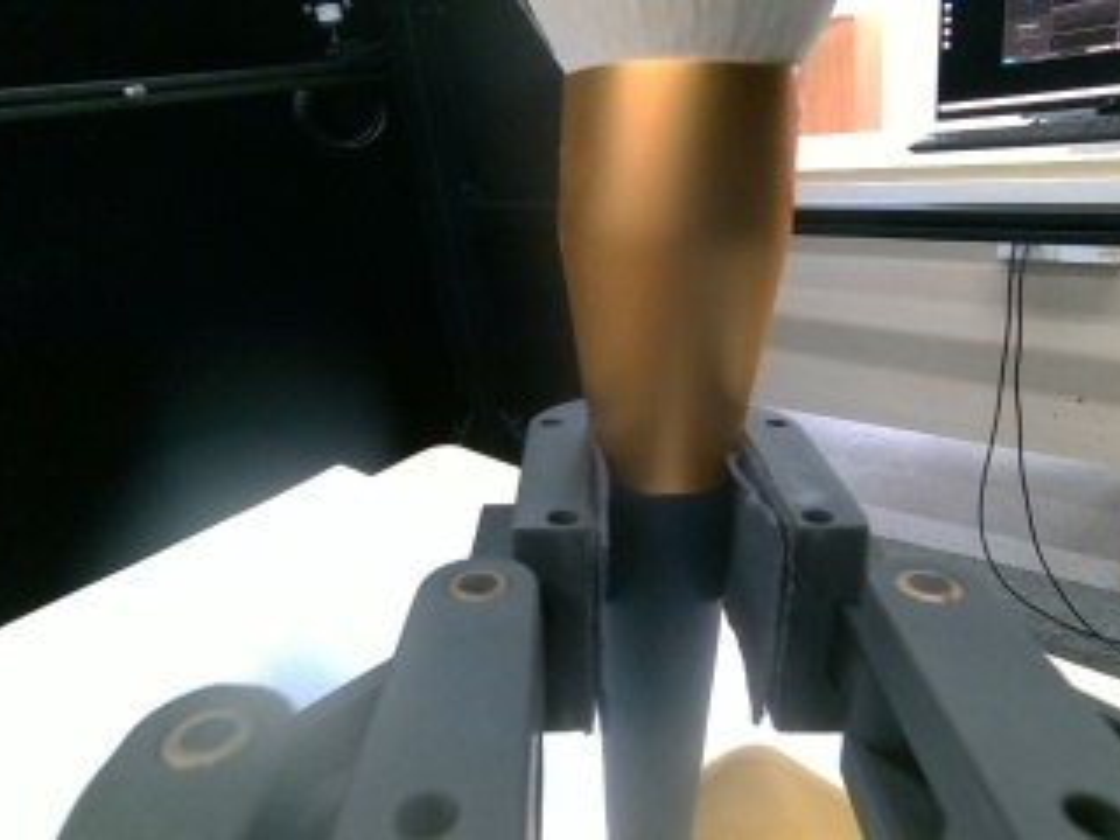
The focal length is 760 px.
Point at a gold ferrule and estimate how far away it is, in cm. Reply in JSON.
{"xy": [677, 127], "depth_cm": 7.3}
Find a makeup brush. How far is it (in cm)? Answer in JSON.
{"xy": [670, 253], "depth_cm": 7.8}
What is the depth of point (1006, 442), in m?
1.319
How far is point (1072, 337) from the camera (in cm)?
119.1
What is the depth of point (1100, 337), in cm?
116.7
